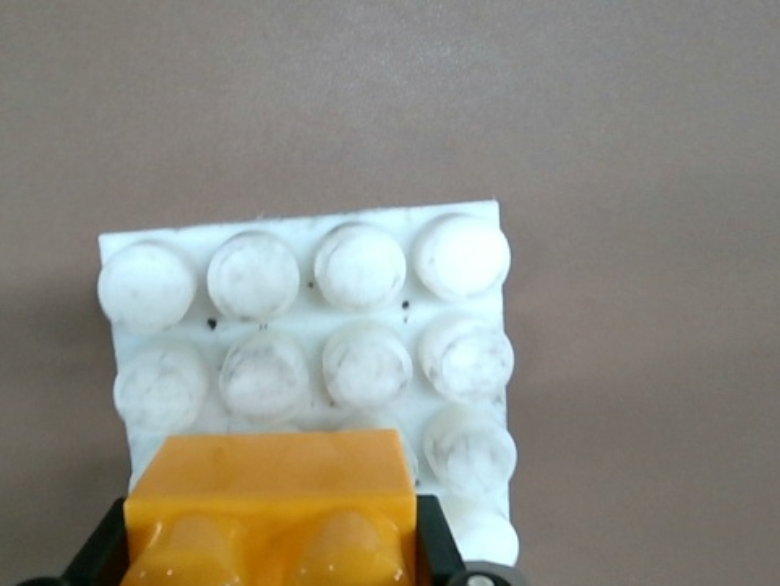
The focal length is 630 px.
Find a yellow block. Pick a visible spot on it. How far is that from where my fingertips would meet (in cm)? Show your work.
Where the fingertips would meet: pixel (278, 522), depth: about 16.4 cm
Yellow block: pixel (260, 529), depth: about 13.0 cm
Ahead = object depth - fingertip depth = 13.0 - 16.4 = -3.4 cm
Right of the fingertips: about -0.2 cm
Down from the fingertips: about -1.1 cm
Distance = sqrt(ahead^2 + right^2 + down^2) = sqrt((-3.4)^2 + (-0.2)^2 + (-1.1)^2) = 3.6 cm
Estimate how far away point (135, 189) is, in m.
0.198
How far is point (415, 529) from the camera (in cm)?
13.8
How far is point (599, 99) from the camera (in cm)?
20.1
